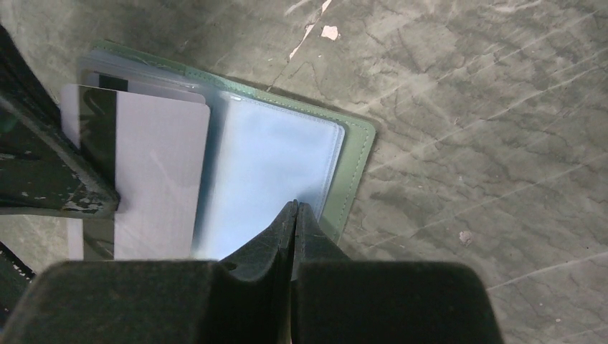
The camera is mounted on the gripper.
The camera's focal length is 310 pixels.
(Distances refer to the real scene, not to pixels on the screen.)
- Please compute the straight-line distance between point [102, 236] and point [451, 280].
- Approximately 164 mm.
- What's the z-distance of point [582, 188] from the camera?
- Approximately 127 mm.
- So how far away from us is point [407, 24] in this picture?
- Approximately 130 mm.
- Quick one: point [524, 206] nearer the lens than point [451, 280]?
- No.
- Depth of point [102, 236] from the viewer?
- Approximately 148 mm.
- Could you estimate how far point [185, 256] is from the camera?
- Approximately 169 mm.
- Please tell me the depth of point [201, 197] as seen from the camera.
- Approximately 164 mm.
